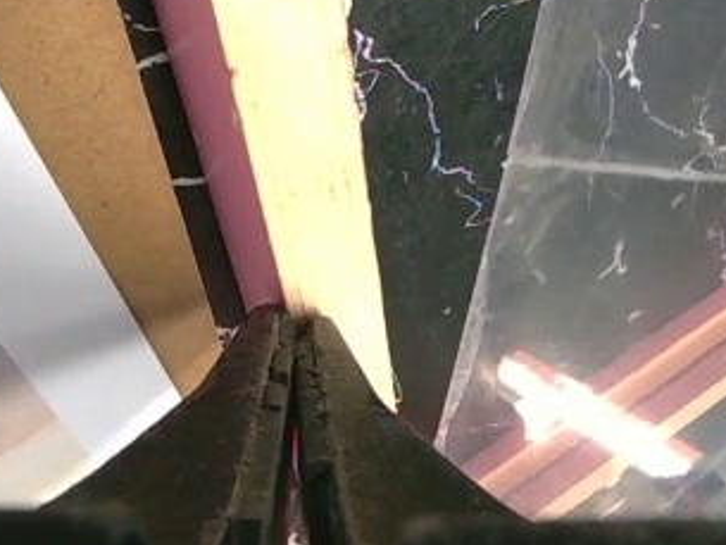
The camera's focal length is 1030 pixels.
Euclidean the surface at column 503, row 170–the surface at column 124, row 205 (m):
0.081
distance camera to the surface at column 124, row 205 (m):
0.132
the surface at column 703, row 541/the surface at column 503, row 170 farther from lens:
surface at column 503, row 170
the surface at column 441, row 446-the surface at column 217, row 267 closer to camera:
surface at column 217, row 267
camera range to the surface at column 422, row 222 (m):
0.185
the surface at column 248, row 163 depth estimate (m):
0.121
